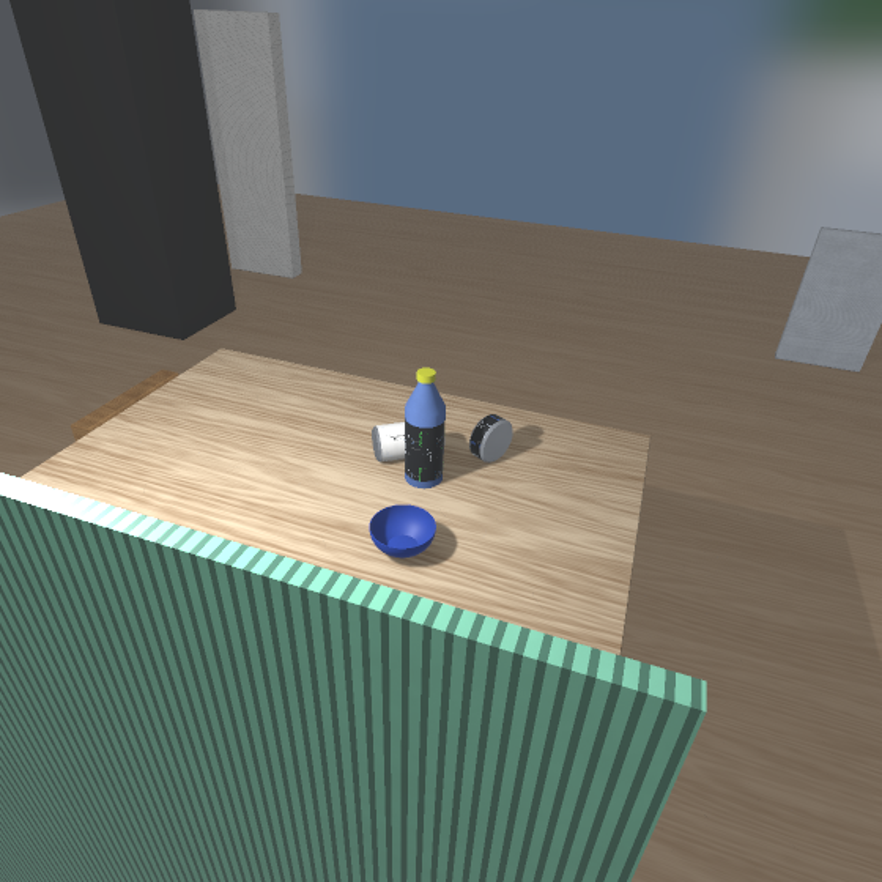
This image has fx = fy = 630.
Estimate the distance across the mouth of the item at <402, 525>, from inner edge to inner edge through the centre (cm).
9.7 cm
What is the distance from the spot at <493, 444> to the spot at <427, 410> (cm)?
17.9 cm
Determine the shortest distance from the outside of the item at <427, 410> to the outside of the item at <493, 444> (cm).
5.9 cm
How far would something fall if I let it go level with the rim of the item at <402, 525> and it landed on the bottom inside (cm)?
4.0 cm
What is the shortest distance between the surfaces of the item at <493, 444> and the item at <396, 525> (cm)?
19.3 cm
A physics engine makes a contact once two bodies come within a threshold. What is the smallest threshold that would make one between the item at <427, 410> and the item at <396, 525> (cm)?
9.9 cm
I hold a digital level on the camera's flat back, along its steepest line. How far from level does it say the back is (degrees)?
57°
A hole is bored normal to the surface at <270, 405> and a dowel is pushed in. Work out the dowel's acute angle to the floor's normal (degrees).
0°
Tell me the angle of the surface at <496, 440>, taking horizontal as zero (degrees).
89°
